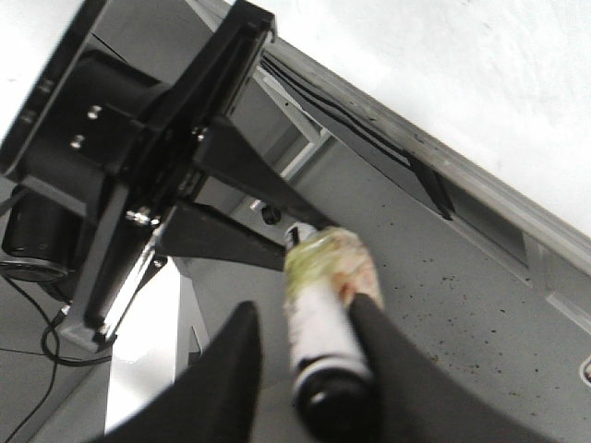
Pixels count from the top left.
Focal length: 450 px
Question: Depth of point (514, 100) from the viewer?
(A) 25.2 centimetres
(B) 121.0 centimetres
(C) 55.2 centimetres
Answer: (A)

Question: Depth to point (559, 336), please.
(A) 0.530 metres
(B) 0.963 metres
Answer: (B)

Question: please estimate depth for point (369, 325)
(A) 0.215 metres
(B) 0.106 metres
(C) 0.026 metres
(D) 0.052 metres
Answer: (B)

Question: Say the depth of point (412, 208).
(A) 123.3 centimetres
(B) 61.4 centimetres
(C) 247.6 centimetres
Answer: (A)

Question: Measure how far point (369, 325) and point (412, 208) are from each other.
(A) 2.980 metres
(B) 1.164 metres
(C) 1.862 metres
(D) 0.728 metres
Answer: (B)

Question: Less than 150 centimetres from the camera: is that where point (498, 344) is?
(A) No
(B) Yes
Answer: (B)

